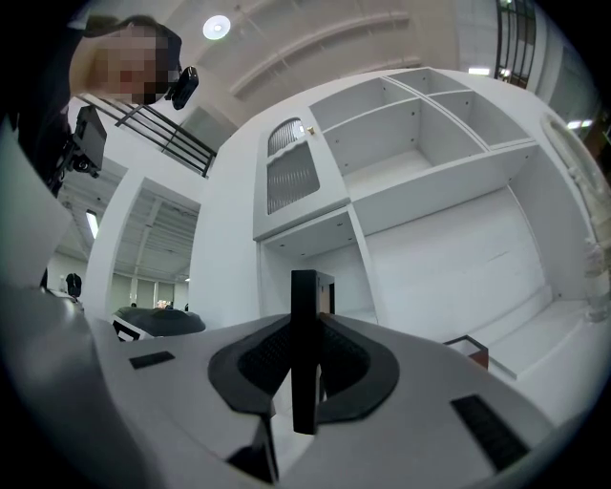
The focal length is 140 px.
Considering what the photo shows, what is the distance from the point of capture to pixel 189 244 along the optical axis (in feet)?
9.170

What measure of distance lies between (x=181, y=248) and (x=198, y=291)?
2.821m

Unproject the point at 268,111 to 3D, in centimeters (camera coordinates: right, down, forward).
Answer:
(-53.0, -183.7, 155.2)

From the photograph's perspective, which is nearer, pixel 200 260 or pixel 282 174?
pixel 282 174

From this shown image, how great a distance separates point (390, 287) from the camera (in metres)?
0.435

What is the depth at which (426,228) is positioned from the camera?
1.382 ft

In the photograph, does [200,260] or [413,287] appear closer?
[413,287]

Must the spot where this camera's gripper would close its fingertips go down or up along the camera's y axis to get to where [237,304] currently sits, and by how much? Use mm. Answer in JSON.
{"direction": "down", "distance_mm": 304}

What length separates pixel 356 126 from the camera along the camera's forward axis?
417 mm

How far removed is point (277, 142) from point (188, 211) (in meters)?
1.943

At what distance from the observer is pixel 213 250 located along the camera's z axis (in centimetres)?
108.1

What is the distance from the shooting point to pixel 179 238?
8.136 ft

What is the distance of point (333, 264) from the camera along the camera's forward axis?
545mm

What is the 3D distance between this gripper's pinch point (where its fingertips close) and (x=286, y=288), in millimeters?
359

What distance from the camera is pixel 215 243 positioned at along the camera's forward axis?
43.16 inches

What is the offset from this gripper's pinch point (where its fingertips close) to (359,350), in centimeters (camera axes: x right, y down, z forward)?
(3.4, 0.2, -4.6)

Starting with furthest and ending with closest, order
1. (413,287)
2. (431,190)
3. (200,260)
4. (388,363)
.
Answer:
(200,260)
(413,287)
(431,190)
(388,363)

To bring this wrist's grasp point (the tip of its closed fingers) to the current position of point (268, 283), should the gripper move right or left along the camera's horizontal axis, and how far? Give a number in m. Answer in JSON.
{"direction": "left", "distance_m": 0.100}

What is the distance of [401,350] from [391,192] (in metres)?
0.334

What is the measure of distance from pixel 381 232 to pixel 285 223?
0.355 meters

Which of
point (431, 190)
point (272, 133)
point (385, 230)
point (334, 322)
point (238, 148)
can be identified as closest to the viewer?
point (334, 322)

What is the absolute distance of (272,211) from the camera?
0.424 m

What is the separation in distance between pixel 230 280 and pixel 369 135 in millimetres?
1057

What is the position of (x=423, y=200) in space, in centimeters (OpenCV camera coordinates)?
(32.8, -12.2, 33.3)

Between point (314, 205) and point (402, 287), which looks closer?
point (314, 205)

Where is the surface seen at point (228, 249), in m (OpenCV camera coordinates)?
(-0.554, 0.045, 0.948)

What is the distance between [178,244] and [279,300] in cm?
377.4
